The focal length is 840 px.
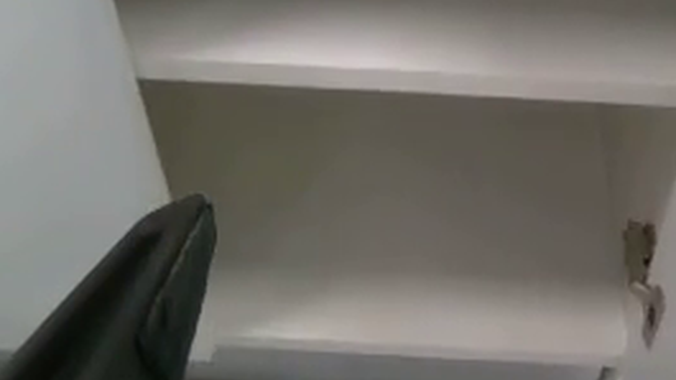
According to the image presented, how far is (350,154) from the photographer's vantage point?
0.867m

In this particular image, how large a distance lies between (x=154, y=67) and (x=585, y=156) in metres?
0.452

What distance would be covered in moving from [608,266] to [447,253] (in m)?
0.149

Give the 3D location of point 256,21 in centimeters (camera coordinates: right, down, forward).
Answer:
(-5.3, -11.3, 59.1)

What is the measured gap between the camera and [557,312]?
0.711 metres

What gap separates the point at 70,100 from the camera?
22.55 inches

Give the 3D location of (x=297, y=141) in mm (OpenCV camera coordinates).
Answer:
(-40, -49, 888)

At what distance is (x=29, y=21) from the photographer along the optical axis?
0.535 metres

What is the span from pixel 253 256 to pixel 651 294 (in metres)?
0.369

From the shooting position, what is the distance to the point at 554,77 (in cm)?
52.4

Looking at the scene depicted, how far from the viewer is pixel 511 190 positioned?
2.667 feet

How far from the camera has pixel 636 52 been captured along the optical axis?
21.15 inches

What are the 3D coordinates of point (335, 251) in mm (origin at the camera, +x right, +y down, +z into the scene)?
(-1, 59, 787)

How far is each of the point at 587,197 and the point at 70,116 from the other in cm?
47.3

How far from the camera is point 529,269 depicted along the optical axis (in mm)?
746

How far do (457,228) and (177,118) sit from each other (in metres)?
0.329

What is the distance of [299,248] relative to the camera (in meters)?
0.794

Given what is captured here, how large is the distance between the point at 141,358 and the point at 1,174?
0.567m
